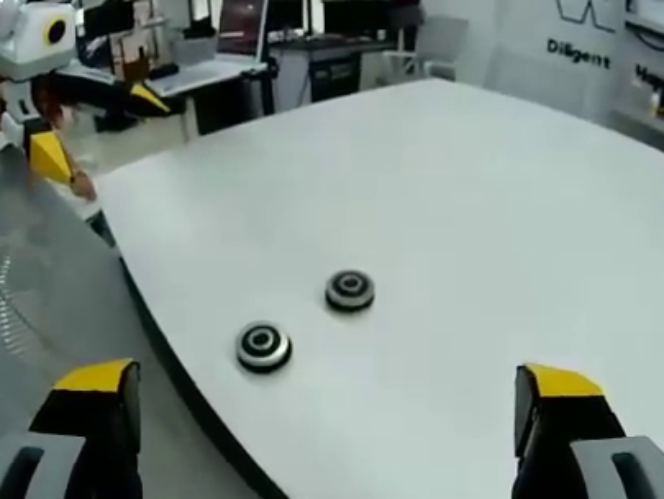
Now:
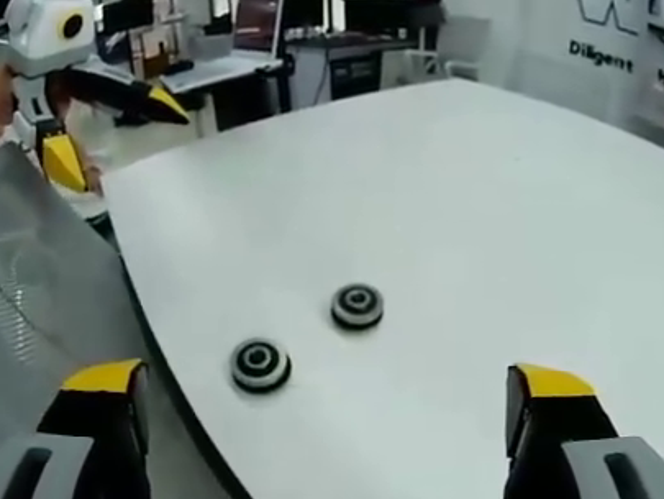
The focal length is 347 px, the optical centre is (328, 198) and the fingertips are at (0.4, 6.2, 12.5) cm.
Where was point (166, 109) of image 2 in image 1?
[150, 105]
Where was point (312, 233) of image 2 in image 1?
[303, 227]
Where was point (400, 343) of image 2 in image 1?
[392, 326]
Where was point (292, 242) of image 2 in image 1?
[285, 235]
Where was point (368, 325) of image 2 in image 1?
[360, 307]
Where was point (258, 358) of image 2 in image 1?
[261, 340]
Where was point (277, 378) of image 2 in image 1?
[280, 358]
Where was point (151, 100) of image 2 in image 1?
[134, 97]
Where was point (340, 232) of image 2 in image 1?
[329, 225]
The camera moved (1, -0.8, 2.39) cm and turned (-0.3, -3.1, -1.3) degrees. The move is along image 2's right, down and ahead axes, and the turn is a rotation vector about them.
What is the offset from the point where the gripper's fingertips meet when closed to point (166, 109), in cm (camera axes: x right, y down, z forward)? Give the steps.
Match in image 1: (150, 105)
Lens distortion: too large to triangulate
Depth by eye ≈ 27.1 cm
Right of the camera ≈ -14.1 cm
Down from the camera ≈ -7.7 cm
From the fingertips = (right, down, depth) - fingertips = (-14.1, -7.7, 27.1) - (0.4, 6.2, 12.5) = (-14.5, -13.9, 14.6) cm
Between the fingers? no
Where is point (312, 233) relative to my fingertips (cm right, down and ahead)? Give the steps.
Match in image 1: (303, 227)
Lens distortion: small
Corrected for the turn = (303, 227) rotated by (0.3, 3.1, 1.3) degrees = (321, 225)
Shift in x = 321 - 312 = 9 px, too small to triangulate
Depth by eye ≈ 38.4 cm
Right of the camera = (x - centre x) * depth / focal length = (312 - 328) * 38.4 / 347 = -1.8 cm
Down from the camera = (y - centre y) * depth / focal length = (233 - 198) * 38.4 / 347 = 3.9 cm
From the fingertips = (right, down, depth) - fingertips = (-1.8, 3.9, 38.4) - (0.4, 6.2, 12.5) = (-2.2, -2.3, 25.9) cm
Between the fingers? no
